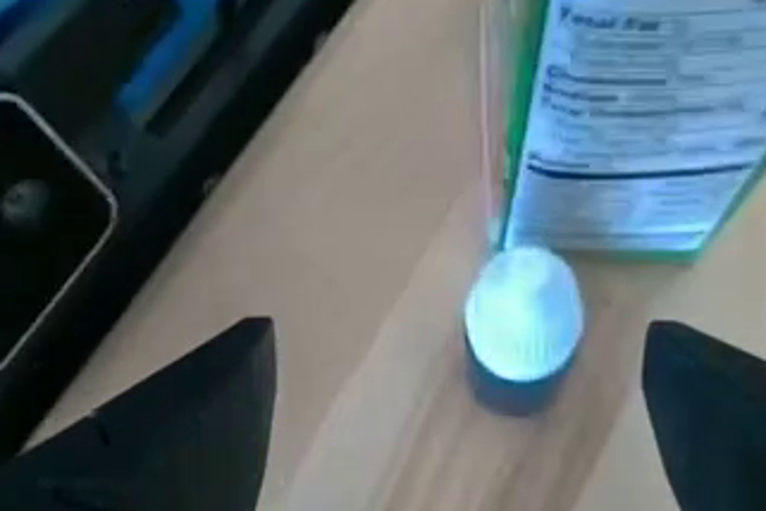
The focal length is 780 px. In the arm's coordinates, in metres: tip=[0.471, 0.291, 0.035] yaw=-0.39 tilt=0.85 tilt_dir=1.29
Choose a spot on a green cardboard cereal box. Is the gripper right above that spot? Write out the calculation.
Green cardboard cereal box: pixel (721, 13)
Spot straight below the gripper: (476, 422)
Offset right in the picture ≈ 0.030 m
Offset up in the picture ≈ 0.026 m
Picture right, in the arm's axes = (cos(yaw), sin(yaw)) = (cos(-0.39), sin(-0.39)) = (0.925, -0.380)
Picture up, in the arm's axes = (-sin(yaw), cos(yaw)) = (0.380, 0.925)
Move = offset right × picture right + offset up × picture up = 0.030 × (0.925, -0.380) + 0.026 × (0.380, 0.925) = (0.038, 0.013) m
Goal = tip + move = (0.471, 0.291) + (0.038, 0.013) = (0.509, 0.304) m
Length of the move = √(0.038² + 0.013²) = 0.040 m
Lined up (within 0.02 m)? 0.040 ≥ 0.02, so no
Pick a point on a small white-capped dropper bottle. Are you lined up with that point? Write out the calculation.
Small white-capped dropper bottle: pixel (523, 316)
Spot straight below the gripper: (476, 422)
Offset right in the picture ≈ 0.008 m
Offset up in the picture ≈ 0.008 m
Picture right, in the arm's axes = (cos(yaw), sin(yaw)) = (cos(-0.39), sin(-0.39)) = (0.925, -0.380)
Picture up, in the arm's axes = (-sin(yaw), cos(yaw)) = (0.380, 0.925)
Move = offset right × picture right + offset up × picture up = 0.008 × (0.925, -0.380) + 0.008 × (0.380, 0.925) = (0.010, 0.004) m
Goal = tip + move = (0.471, 0.291) + (0.010, 0.004) = (0.481, 0.295) m
Length of the move = √(0.010² + 0.004²) = 0.011 m
Lined up (within 0.02 m)? 0.011 < 0.02, so yes
